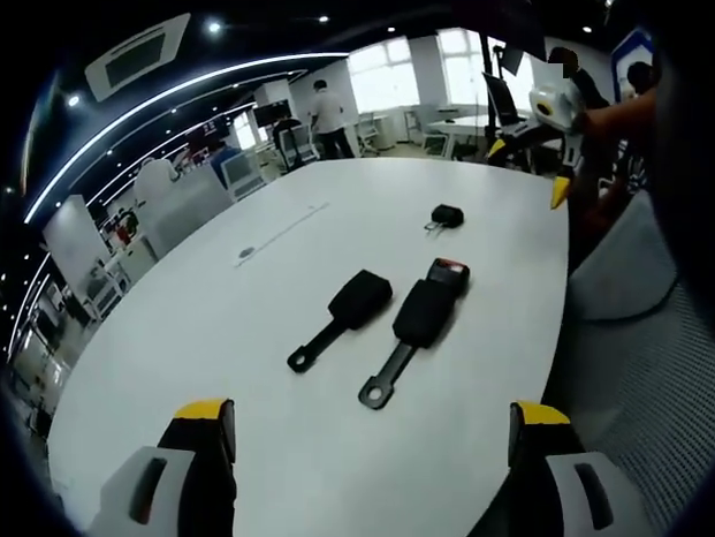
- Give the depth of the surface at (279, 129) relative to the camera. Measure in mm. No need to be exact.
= 2636
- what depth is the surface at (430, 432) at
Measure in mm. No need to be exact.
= 175
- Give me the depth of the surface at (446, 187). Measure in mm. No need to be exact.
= 565
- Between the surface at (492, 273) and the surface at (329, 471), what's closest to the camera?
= surface at (329, 471)
